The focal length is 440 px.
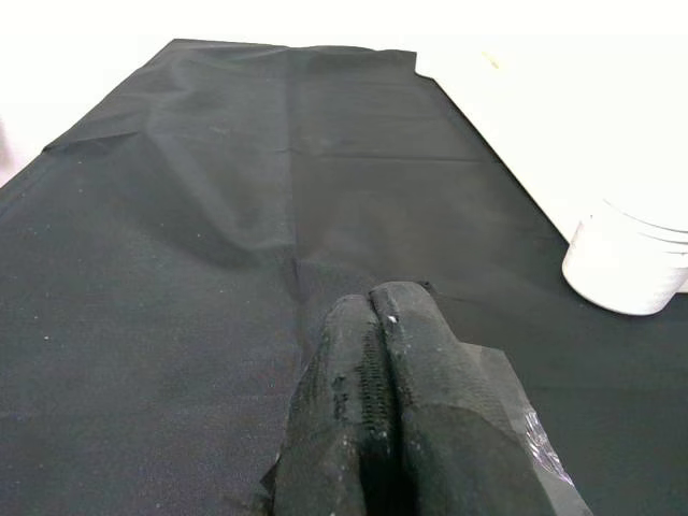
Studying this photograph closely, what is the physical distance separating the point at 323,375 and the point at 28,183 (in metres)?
0.354

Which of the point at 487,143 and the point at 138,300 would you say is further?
the point at 487,143

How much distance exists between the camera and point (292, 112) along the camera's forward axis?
46.1cm

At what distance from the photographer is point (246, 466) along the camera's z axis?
0.180 metres

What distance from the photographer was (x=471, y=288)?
0.877ft

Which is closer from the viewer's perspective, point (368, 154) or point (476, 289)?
point (476, 289)

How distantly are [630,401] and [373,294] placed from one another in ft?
0.629

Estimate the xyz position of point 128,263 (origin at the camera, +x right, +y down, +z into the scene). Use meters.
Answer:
(-0.136, 0.003, 0.272)

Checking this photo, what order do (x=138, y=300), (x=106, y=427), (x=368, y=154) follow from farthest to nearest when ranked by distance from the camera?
(x=368, y=154)
(x=138, y=300)
(x=106, y=427)

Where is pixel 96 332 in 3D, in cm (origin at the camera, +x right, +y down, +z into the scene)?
(-13.2, 3.8, 23.0)

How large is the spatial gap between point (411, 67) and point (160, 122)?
0.361 m

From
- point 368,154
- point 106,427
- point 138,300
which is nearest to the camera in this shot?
point 106,427

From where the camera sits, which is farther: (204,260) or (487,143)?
(487,143)

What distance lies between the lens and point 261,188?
340mm

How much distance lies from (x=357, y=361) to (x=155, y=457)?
0.155m

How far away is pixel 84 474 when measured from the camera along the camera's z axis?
174mm

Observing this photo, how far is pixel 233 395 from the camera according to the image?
20.6 centimetres

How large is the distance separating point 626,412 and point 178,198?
301mm

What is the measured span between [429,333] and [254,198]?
0.903 ft

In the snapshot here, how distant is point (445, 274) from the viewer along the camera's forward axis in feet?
0.903

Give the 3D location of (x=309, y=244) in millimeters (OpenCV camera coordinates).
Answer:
(-25, -10, 288)

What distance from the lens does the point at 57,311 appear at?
0.783ft

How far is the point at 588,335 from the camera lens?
244 mm
